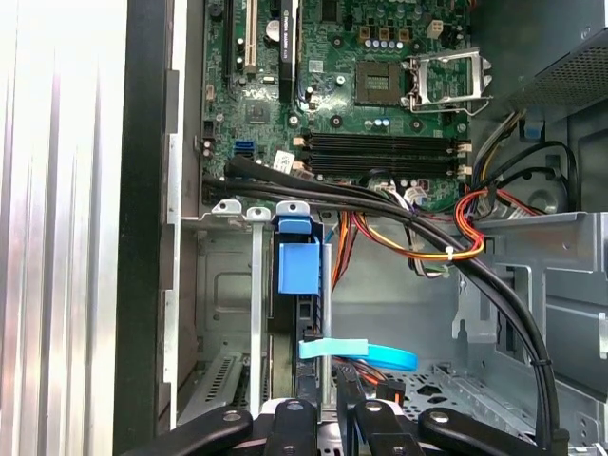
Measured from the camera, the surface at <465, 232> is 29.9 centimetres away.
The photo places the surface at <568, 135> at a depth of 36.7 centimetres.
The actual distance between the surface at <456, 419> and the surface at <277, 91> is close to 30.2 centimetres.
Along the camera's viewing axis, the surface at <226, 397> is 23.9 centimetres out.
